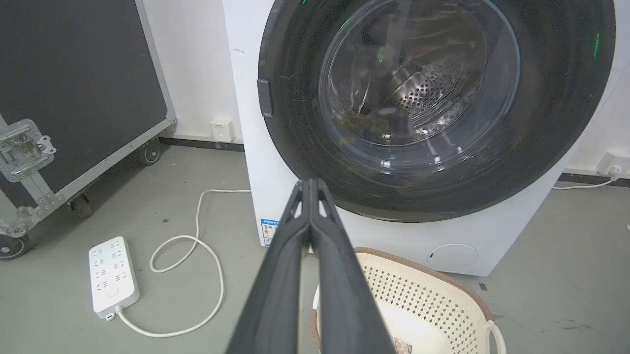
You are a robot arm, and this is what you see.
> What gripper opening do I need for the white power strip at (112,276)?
Approx. 108 millimeters.
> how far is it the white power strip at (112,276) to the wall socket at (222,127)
Approx. 719 millimeters.
